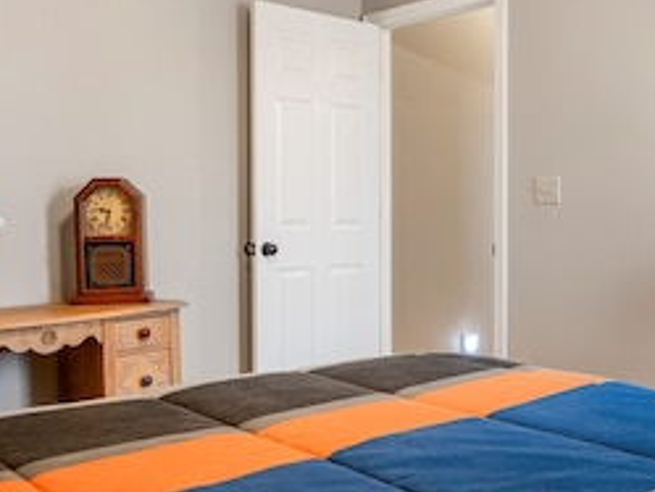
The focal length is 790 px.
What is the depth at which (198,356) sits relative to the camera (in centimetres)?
358

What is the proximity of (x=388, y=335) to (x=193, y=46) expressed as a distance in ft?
5.72

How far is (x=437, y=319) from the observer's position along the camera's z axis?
5.24m

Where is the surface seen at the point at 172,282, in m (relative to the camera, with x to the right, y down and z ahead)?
(-0.68, 0.16, 3.50)

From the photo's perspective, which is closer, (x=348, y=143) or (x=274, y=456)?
(x=274, y=456)

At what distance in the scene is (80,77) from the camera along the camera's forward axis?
3214mm

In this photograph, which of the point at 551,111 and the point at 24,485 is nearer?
the point at 24,485

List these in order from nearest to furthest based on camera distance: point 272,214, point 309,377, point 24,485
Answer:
1. point 24,485
2. point 309,377
3. point 272,214

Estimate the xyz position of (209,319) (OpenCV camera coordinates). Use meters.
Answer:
(-0.53, 0.33, 3.61)

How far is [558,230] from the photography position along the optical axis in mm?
3331

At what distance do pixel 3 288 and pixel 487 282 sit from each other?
10.4 feet

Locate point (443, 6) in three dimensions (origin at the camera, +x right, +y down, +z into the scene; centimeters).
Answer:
(56, -116, 375)

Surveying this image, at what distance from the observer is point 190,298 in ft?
11.7

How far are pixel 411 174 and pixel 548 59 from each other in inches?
74.1

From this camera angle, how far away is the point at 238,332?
3713mm

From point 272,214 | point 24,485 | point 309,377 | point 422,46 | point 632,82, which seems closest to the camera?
point 24,485

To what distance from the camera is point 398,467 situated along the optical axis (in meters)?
1.21

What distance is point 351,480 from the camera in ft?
3.80

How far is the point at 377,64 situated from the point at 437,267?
166 centimetres

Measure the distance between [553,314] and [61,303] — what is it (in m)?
2.03

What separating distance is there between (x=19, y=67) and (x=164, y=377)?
1327 millimetres

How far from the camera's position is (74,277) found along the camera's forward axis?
316cm
